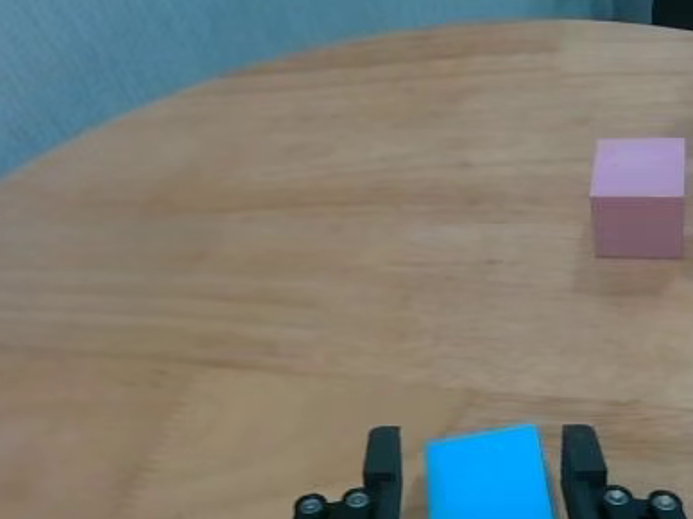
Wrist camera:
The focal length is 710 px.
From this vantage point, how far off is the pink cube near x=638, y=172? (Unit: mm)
235 mm
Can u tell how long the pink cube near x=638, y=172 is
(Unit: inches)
1.6 in
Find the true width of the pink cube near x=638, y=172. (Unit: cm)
2.9 cm
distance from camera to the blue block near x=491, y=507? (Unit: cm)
16.8 cm
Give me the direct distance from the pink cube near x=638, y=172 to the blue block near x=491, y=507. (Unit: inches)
4.9 in
